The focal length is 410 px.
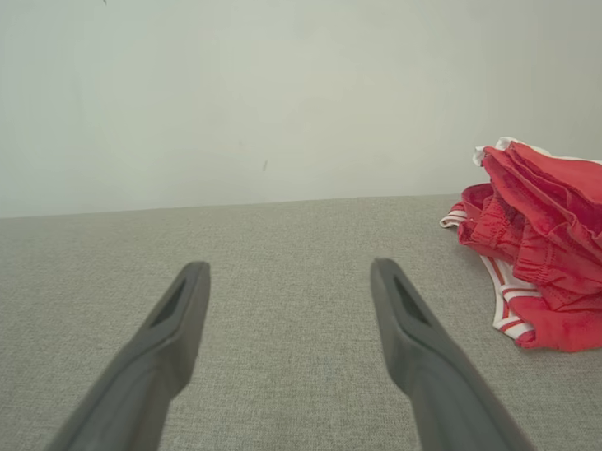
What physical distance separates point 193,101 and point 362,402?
20.43 inches

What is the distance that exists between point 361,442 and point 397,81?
1.629 ft

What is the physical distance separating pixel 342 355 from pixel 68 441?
0.194 metres

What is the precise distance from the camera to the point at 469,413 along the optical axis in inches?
2.59

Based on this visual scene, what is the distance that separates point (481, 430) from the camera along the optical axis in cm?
6.3

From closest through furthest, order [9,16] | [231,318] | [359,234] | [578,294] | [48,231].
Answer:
1. [578,294]
2. [231,318]
3. [359,234]
4. [48,231]
5. [9,16]

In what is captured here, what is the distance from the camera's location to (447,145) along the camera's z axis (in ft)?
1.954

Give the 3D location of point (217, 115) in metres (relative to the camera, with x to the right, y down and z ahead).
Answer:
(-0.122, -0.160, 0.612)

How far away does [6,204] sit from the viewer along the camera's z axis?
0.706 metres

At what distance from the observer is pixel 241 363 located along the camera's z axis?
0.786 ft

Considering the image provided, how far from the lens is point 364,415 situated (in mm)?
202

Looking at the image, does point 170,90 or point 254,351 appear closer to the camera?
point 254,351

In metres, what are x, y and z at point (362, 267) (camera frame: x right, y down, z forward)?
(0.049, 0.034, 0.319)

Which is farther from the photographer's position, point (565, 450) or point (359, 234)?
point (359, 234)

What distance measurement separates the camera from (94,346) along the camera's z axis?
0.860 ft

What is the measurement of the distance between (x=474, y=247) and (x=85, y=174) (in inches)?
24.10

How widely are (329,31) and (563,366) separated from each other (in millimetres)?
487

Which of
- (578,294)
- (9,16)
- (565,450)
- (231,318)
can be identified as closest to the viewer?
(565,450)

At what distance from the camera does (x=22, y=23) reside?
59.0 centimetres

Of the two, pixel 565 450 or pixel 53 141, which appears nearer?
pixel 565 450

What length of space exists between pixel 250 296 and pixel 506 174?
0.208m

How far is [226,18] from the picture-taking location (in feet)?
1.844

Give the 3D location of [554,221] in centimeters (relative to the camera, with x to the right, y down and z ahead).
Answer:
(15.2, -0.2, 24.0)
